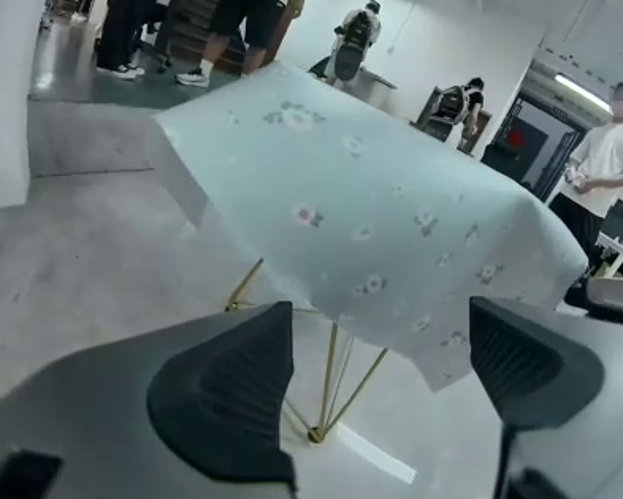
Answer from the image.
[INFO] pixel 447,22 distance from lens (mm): 2010
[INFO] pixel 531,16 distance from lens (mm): 1243
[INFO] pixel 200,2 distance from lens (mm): 2270
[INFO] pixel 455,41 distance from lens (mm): 2059
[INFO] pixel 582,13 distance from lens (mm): 623
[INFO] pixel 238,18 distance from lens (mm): 1179
